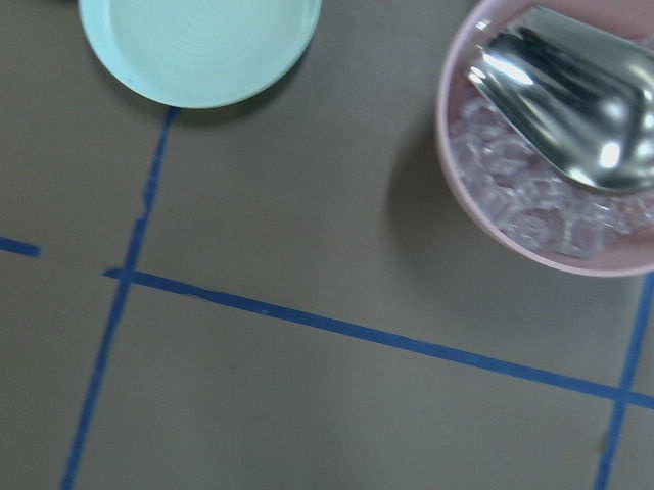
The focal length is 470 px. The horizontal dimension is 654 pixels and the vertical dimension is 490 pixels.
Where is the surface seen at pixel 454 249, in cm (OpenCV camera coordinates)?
(10.0, 0.5, 37.7)

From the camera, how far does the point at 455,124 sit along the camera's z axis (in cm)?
32.8

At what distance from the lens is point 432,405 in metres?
0.372

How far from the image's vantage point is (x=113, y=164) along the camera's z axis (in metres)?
0.379

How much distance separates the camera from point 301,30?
0.374 metres

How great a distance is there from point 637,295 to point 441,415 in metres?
0.183

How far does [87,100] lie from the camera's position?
381mm

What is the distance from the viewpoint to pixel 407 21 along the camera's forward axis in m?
0.383

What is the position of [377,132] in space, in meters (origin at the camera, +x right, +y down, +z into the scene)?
(0.040, -0.090, 0.380)

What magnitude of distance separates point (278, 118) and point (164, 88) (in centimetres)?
9.3

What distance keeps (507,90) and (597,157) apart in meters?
0.070

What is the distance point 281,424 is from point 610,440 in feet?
0.853

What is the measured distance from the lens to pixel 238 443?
37.1 centimetres

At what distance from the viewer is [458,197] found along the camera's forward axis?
0.296 metres

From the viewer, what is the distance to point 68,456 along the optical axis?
37.1 centimetres

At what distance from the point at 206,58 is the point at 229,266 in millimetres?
168

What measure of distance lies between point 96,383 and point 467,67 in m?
0.360

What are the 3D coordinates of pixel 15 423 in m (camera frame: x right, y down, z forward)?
(-0.247, 0.142, 0.372)
